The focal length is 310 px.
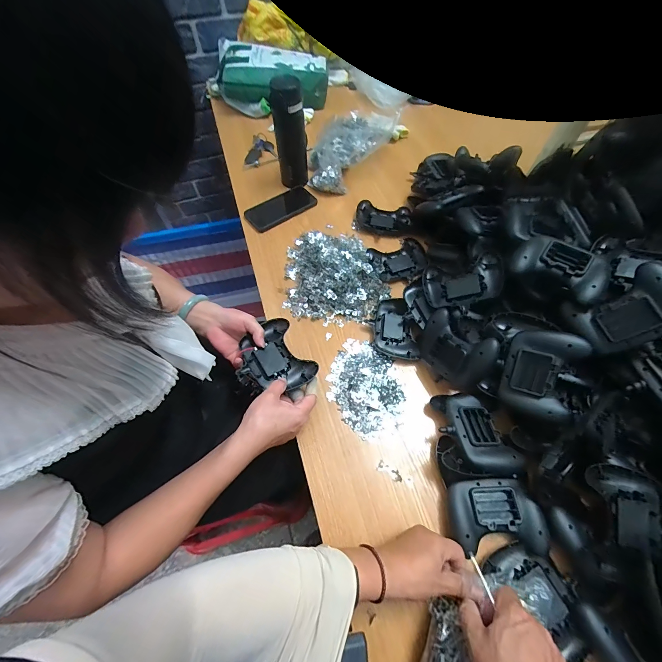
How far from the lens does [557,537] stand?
40.5 cm

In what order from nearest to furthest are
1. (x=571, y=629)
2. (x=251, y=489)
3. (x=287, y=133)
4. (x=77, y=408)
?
(x=77, y=408), (x=571, y=629), (x=251, y=489), (x=287, y=133)

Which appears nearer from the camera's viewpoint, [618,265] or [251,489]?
[618,265]

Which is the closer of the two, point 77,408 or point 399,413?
point 77,408

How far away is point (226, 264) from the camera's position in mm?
1549

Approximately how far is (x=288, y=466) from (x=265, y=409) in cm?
24.4

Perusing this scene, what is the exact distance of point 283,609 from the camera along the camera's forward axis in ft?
0.88

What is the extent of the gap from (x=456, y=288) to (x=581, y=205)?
242mm

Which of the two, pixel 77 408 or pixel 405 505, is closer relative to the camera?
pixel 77 408

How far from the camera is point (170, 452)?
1.455 feet

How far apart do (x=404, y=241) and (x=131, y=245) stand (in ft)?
3.94

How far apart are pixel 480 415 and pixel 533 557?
18.3 centimetres

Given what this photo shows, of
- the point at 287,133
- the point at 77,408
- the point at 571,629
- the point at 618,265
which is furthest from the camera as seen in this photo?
the point at 287,133

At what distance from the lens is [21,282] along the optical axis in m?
0.16

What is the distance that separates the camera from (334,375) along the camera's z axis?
543 millimetres

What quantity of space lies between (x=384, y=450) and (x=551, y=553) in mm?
244

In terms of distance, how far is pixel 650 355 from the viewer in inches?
15.82

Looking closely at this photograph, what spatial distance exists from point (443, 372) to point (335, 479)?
0.23 meters

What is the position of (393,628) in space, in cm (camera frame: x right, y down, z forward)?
(7.6, 36.2, 37.7)

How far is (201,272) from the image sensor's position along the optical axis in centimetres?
159.1

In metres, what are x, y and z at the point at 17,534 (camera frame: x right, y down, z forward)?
(-0.229, 0.149, 0.226)

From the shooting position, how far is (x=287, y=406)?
41.4cm

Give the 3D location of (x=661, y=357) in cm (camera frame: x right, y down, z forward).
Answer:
(42.2, 3.4, 39.6)
